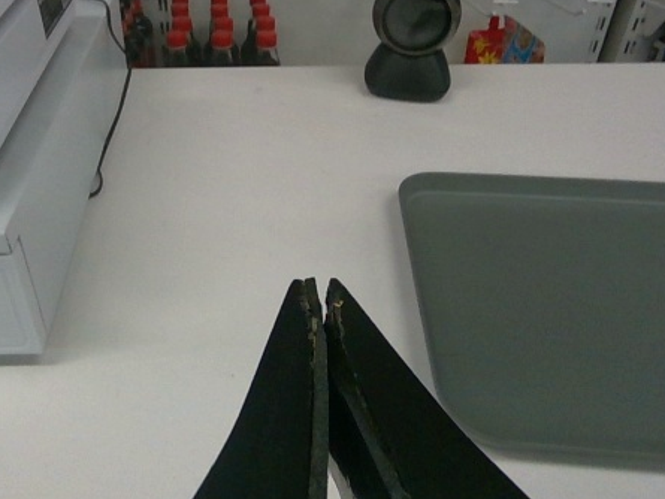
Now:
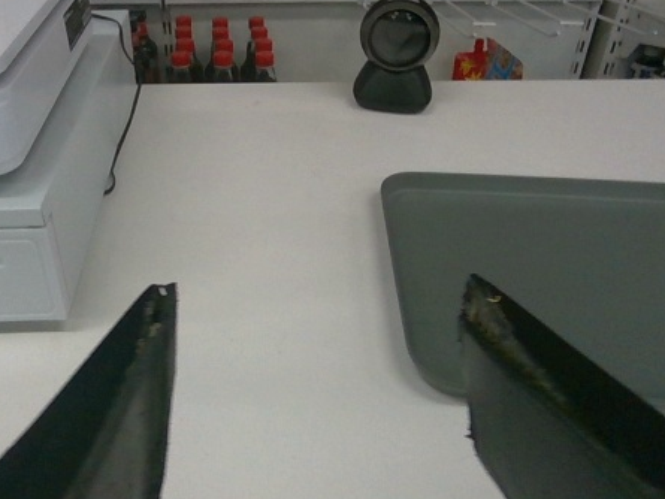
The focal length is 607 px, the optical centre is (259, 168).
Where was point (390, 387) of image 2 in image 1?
hidden
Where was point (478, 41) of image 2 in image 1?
[494, 18]
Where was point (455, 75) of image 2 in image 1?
[468, 54]
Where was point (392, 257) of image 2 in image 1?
[413, 275]
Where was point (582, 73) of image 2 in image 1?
[600, 52]
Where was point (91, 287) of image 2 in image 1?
[73, 310]
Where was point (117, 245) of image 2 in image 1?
[103, 258]
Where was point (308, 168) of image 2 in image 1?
[316, 165]
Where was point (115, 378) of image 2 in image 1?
on the gripper
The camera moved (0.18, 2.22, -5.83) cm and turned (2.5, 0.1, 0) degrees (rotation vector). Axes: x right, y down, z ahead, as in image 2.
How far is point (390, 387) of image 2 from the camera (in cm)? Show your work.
Same point in image 1: hidden, so can't triangulate
Depth ≈ 37.9 cm
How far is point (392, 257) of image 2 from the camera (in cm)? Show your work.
Same point in image 1: (413, 275)
Lens distortion: small
Without the rotation = (413, 275) rotated by (-2.5, -0.1, 0) degrees = (413, 302)
Parallax in y = 302 − 257 = 45 px
Pixels from centre = 302 − 168 = 134 px
Depth = (focal length × move down − pixels from centre × move ahead) ÷ parallax = (607 × 2.22 − 134 × (-5.83)) ÷ 45 = (1347.54 − (-781.22)) ÷ 45 = 2128.76 ÷ 45 = 47.3 cm
